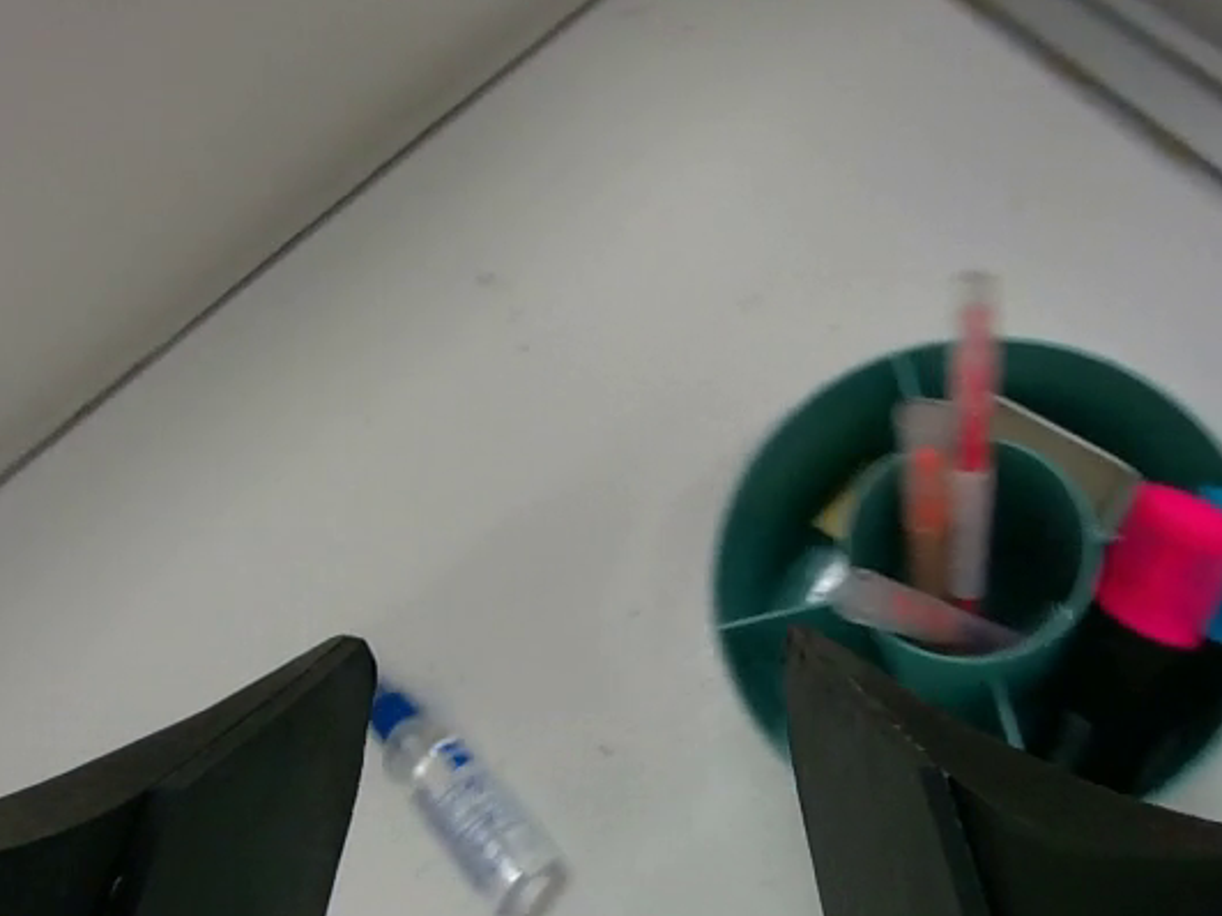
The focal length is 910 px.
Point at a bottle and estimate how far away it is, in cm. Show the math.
Position in the image: (493, 838)
Edge pixels: (428, 825), (491, 775)
Size in the image = √((491 − 428)² + (825 − 775)²) = 80 px
Real size ≈ 3.6 cm
Depth = focal length × real size / size in the image = 910 × 3.6 / 80 = 41.0 cm
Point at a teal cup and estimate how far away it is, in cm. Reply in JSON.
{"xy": [1045, 551], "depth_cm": 26.1}
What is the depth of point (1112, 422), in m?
0.275
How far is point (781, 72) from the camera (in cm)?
45.3
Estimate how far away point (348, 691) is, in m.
0.137
